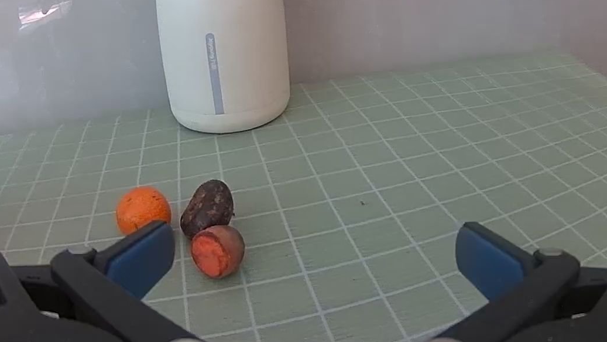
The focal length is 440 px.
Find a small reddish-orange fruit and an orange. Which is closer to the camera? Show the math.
Small reddish-orange fruit: pixel (217, 249), depth ≈ 24.0 cm
Orange: pixel (139, 206), depth ≈ 26.5 cm
Depths: 24.0 < 26.5
Closer: small reddish-orange fruit
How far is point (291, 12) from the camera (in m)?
0.521
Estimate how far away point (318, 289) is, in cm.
24.1
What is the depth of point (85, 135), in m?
0.433
